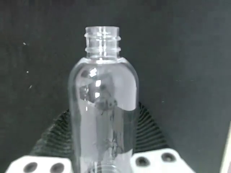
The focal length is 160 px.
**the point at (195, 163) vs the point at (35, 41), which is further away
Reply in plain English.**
When the point at (195, 163) and the point at (35, 41) are compared by camera distance, the farther is the point at (195, 163).

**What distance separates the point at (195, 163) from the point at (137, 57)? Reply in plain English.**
A straight line from the point at (195, 163) to the point at (137, 57) would be 17.8 cm long.

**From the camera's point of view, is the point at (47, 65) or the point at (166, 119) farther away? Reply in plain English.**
Comparing the point at (47, 65) and the point at (166, 119), the more distant object is the point at (166, 119).

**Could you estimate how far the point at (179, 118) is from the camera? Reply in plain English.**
From the lens, the point at (179, 118) is about 20.0 cm away.

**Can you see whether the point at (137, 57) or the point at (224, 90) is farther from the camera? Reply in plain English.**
Out of the point at (137, 57) and the point at (224, 90), the one further from the camera is the point at (224, 90).

